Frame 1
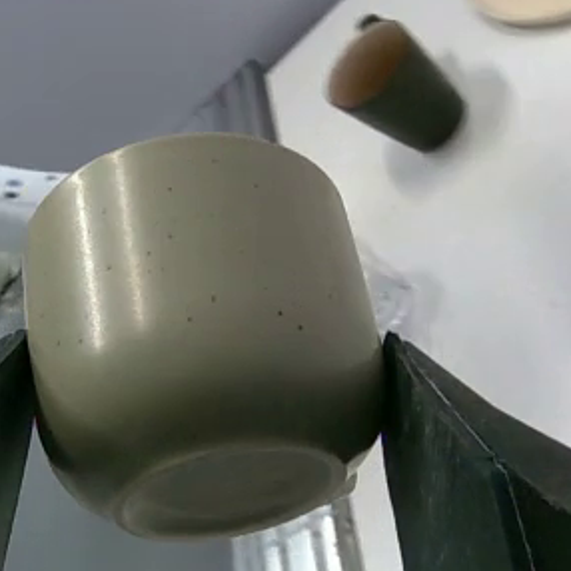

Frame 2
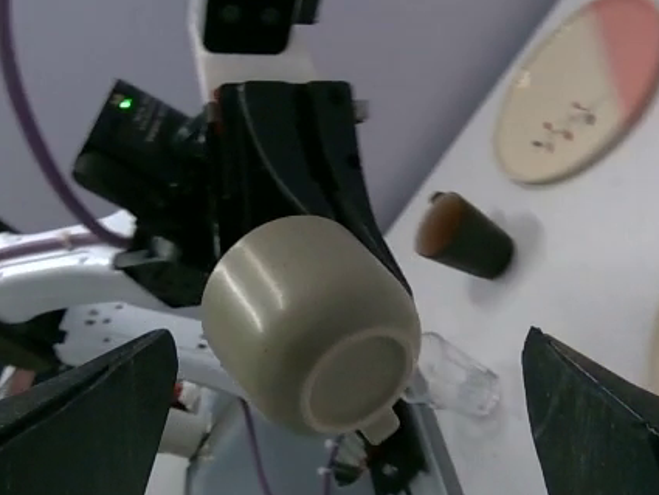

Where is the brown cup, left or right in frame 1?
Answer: Right
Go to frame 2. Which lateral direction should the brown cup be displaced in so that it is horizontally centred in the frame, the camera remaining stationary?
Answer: Left
